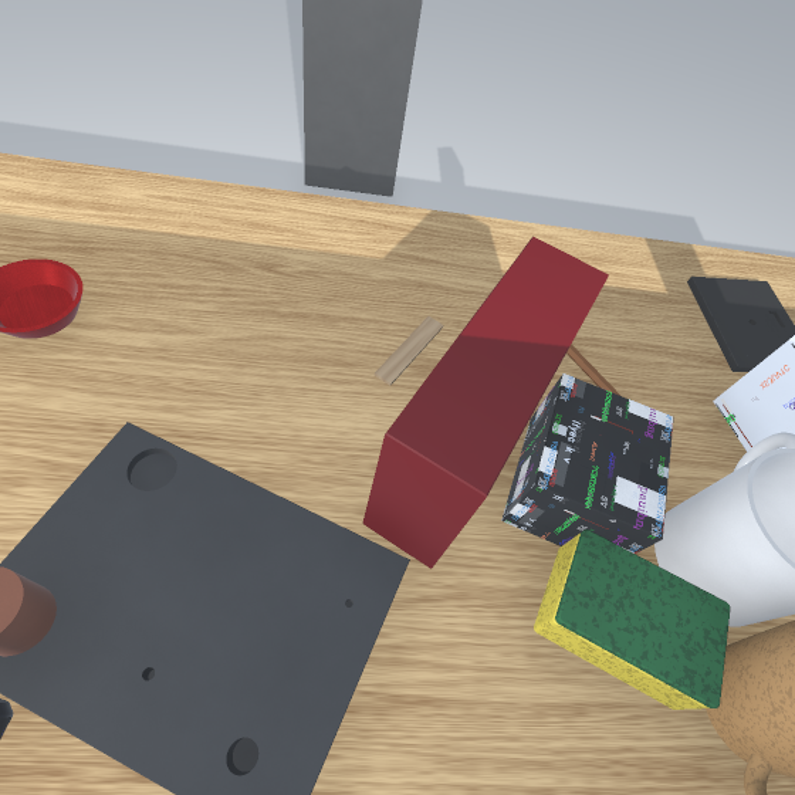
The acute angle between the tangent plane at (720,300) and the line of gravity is 90°.
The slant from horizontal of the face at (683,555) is 90°.
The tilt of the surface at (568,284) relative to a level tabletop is 0°.
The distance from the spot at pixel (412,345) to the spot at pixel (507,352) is 6.3 inches.
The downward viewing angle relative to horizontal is 56°.
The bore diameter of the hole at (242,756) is 0.6 inches.
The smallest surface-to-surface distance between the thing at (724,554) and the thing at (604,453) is 1.1 inches.
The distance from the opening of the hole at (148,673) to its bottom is 0.4 inches.
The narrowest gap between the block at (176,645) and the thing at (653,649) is 3.5 inches.
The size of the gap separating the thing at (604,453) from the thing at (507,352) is 0.4 inches.
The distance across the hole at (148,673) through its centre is 0.2 inches.
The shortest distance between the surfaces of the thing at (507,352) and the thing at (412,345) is 1.6 inches.
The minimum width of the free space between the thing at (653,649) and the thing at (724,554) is 0.2 inches.
